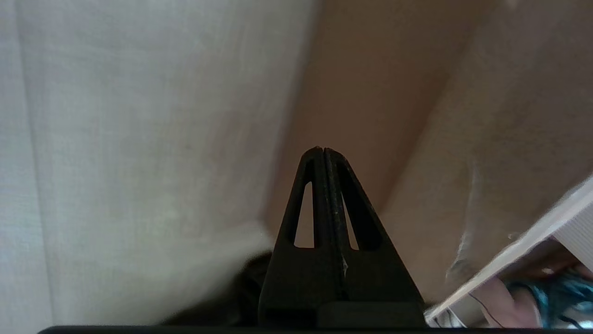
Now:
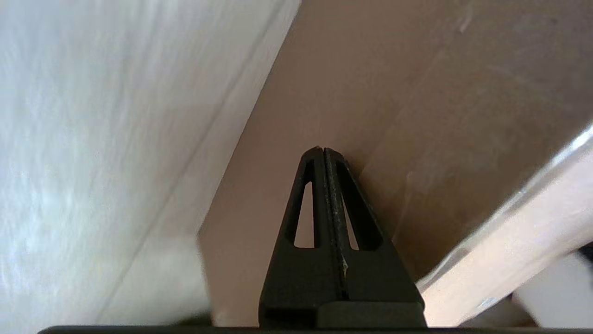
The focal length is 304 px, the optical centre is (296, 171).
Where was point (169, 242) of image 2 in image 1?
[102, 235]
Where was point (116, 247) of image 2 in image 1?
[15, 255]
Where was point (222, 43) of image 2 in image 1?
out of view
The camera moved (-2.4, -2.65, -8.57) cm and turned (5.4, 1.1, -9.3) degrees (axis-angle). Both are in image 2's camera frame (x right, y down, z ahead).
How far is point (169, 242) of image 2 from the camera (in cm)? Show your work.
In image 1: (102, 235)
Lens distortion: small
Corrected for the turn = (102, 235) rotated by (-5.4, -1.1, 9.3) degrees = (79, 232)
Disparity in x = 79 − 169 = -90 px
Pixels from centre = 79 − 296 = -217 px
Depth = (focal length × move right − pixels from centre × move ahead) ÷ disparity = (304 × (-2.4) − (-217) × (-8.57)) ÷ (-90) = (-729.6 − 1859.69) ÷ (-90) = -2589.29 ÷ (-90) = 28.8 cm
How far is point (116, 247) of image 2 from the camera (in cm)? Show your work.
In image 1: (15, 255)
Lens distortion: small
Corrected for the turn = (15, 255) rotated by (-5.4, -1.1, 9.3) degrees = (-16, 239)
Disparity in x = -16 − 116 = -132 px
Pixels from centre = -16 − 296 = -312 px
Depth = (focal length × move right − pixels from centre × move ahead) ÷ disparity = (304 × (-2.4) − (-312) × (-8.57)) ÷ (-132) = (-729.6 − 2673.84) ÷ (-132) = -3403.44 ÷ (-132) = 25.8 cm
